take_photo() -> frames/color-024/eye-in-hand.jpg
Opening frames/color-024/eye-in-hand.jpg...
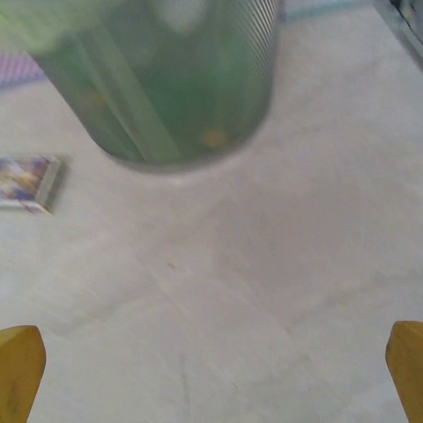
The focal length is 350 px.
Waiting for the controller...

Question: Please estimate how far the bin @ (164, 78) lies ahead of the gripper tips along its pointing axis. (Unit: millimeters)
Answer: About 195 millimeters

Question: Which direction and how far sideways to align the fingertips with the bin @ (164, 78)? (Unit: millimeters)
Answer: Left 34 millimeters

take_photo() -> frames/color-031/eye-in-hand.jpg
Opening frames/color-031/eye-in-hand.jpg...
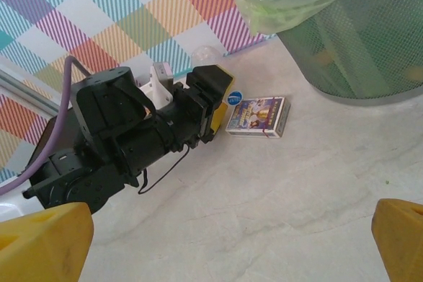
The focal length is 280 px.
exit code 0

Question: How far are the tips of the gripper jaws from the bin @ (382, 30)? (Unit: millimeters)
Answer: About 238 millimeters

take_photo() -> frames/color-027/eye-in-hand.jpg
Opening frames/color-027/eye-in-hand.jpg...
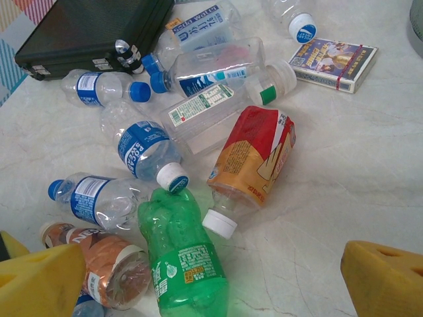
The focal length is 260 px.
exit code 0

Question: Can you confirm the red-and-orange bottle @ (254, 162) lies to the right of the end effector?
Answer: Yes

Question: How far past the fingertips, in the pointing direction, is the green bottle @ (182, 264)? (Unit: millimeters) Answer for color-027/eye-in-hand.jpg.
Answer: About 81 millimeters

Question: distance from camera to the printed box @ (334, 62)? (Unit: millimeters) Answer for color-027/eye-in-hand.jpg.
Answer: About 309 millimeters

